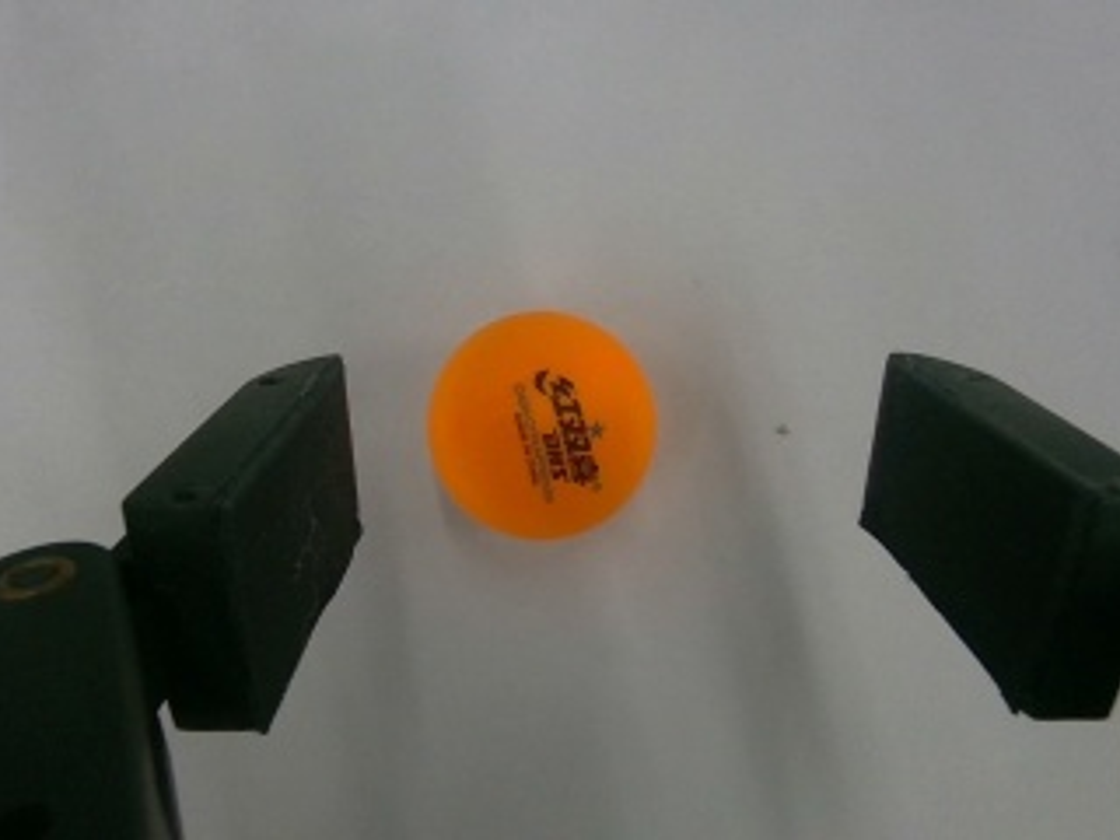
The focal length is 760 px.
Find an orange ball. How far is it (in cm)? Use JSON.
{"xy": [540, 421], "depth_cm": 11.7}
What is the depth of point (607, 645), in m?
0.151
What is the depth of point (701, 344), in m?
0.154
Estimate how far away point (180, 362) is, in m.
0.161
